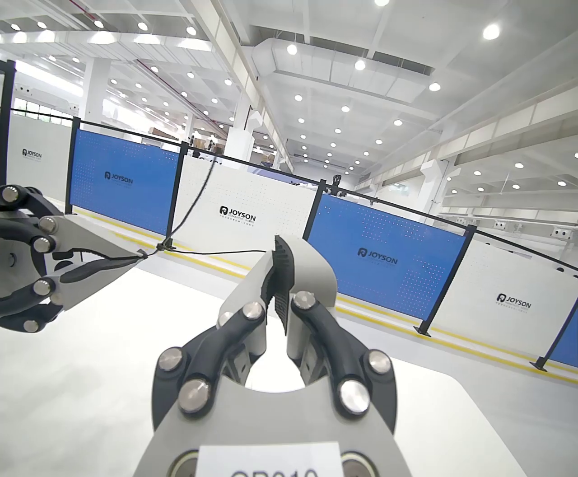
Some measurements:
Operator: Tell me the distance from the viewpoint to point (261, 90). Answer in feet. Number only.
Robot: 16.7
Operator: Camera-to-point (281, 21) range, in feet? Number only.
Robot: 10.7
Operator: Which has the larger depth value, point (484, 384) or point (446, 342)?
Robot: point (446, 342)
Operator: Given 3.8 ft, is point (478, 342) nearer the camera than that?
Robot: no
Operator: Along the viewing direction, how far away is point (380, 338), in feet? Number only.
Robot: 6.2
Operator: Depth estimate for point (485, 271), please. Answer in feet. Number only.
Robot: 6.6
